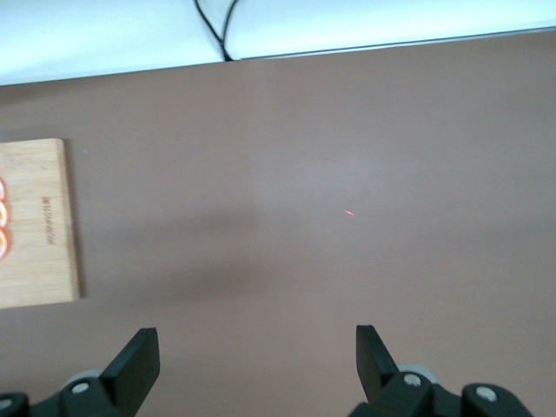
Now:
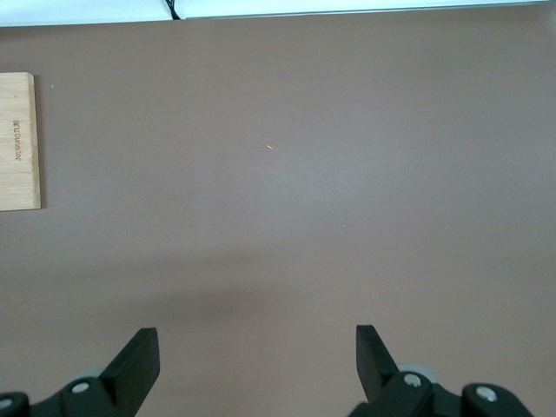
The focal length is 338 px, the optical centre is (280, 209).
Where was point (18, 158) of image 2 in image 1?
[51, 242]
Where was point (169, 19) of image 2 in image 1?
[220, 61]
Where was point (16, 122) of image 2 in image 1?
[45, 199]
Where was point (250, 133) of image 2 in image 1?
[326, 196]
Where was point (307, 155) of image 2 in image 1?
[395, 219]
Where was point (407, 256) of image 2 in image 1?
[520, 336]
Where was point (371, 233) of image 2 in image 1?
[476, 309]
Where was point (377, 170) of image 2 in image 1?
[481, 234]
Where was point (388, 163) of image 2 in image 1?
[494, 225]
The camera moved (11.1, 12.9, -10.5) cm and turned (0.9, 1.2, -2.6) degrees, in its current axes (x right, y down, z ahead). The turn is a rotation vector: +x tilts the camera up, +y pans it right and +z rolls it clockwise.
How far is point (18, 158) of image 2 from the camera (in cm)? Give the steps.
Same point in image 1: (51, 242)
Lens distortion: small
Without the rotation = (51, 242) rotated by (-0.9, -1.2, 2.6) degrees = (39, 237)
Disparity in y = 237 - 158 = 79 px
Pixels from centre = 237 - 209 = 28 px
Depth = (focal length * move down - pixels from centre * move ahead) / disparity = (338 * 12.9 - 28 * (-10.5)) / 79 = (4360.2 - (-294)) / 79 = 4654.2 / 79 = 58.9 cm
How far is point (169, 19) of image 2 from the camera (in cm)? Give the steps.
Same point in image 1: (220, 61)
Lens distortion: small
Without the rotation = (220, 61) rotated by (-0.9, -1.2, 2.6) degrees = (220, 64)
Disparity in x = 220 - 169 = 51 px
Pixels from centre = 220 - 280 = -60 px
Depth = (focal length * move right - pixels from centre * move ahead) / disparity = (338 * 11.1 - (-60) * (-10.5)) / 51 = (3751.8 - 630) / 51 = 3121.8 / 51 = 61.2 cm
